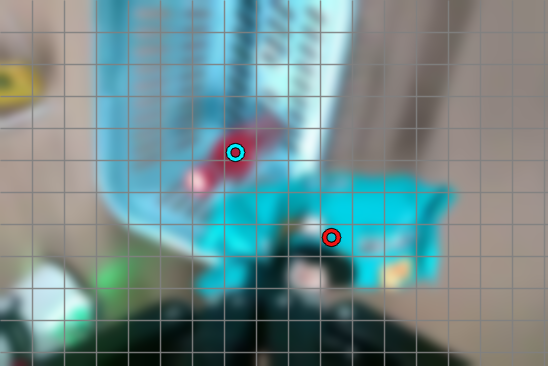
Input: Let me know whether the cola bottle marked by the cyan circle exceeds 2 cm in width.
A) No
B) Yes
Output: B)
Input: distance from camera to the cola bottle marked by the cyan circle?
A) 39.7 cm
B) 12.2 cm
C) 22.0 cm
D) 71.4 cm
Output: A)
